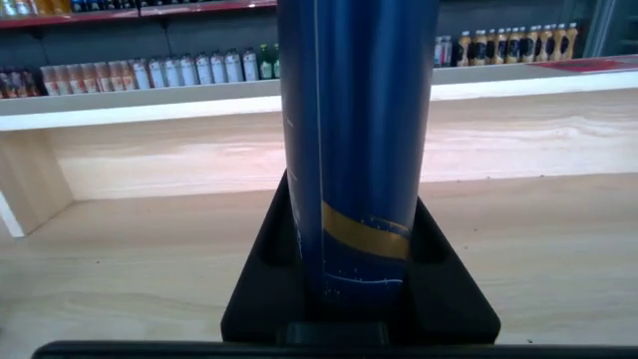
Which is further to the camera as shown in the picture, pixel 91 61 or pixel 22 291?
pixel 91 61

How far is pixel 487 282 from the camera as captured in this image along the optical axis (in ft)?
1.16

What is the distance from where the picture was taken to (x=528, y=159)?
21.56 inches

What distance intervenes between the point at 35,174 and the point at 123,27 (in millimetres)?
1856

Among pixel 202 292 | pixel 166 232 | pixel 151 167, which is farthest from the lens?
pixel 151 167

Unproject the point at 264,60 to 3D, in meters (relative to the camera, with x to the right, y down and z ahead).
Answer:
(-0.311, -0.685, 1.885)

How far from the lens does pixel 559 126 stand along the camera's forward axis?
0.52 metres

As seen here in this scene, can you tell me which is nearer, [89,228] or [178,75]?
[89,228]

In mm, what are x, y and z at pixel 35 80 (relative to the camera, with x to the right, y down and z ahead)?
(-1739, -603, 1988)

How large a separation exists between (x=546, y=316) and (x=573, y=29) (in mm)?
2214

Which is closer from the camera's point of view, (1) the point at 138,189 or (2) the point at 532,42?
(1) the point at 138,189

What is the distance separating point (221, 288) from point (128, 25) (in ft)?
7.10

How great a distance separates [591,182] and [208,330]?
607mm

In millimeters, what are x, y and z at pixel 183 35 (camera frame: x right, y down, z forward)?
(-817, -870, 1970)

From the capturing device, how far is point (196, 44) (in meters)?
2.00

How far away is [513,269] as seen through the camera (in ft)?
1.21

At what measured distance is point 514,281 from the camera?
13.91 inches

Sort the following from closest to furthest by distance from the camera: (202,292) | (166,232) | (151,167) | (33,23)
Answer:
1. (202,292)
2. (166,232)
3. (151,167)
4. (33,23)

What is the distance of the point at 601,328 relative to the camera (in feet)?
0.97

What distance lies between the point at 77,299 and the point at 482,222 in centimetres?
49.1

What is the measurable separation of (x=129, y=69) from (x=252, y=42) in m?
0.73

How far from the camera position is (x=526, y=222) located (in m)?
0.44

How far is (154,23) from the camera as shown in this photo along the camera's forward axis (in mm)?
1926
